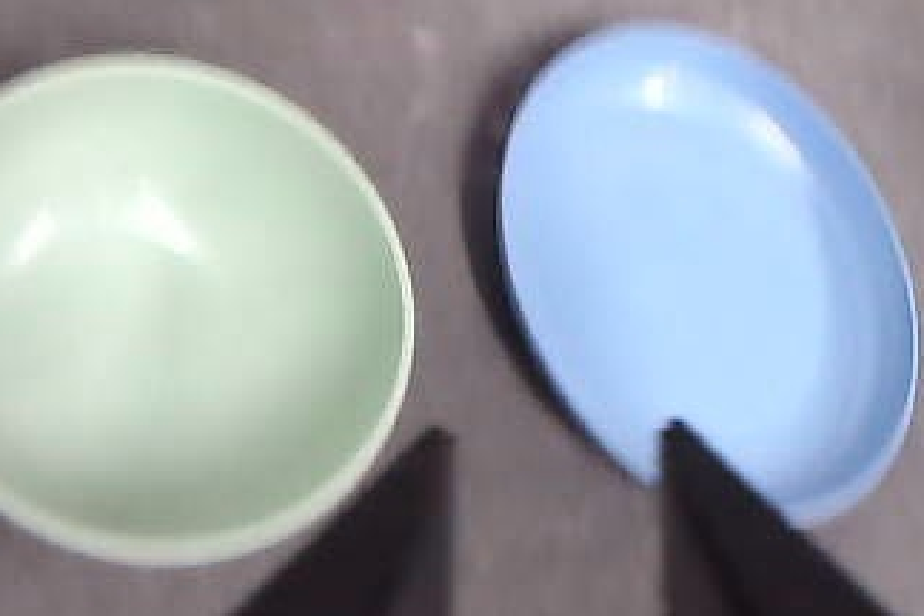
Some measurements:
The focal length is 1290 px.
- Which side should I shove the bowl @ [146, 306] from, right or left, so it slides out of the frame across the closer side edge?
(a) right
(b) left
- a
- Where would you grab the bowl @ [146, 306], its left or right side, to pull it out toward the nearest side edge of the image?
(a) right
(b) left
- b
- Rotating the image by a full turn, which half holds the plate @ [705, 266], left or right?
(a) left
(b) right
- b
